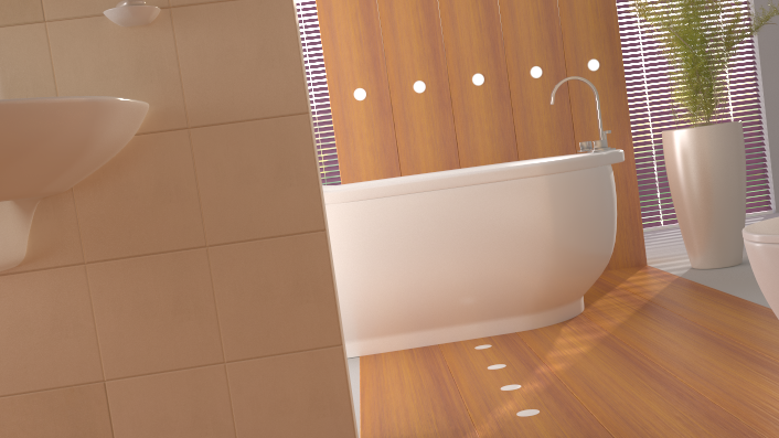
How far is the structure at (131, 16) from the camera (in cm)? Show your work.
Opposite edges: (103, 12), (159, 12)
Physical size ~ 12.1 cm
Apparent size = 159 - 103 = 56 px
Focal length ~ 980 px
Distance from the camera = focal length * physical size / apparent size = 980 * 12.1 / 56 = 211.8 cm
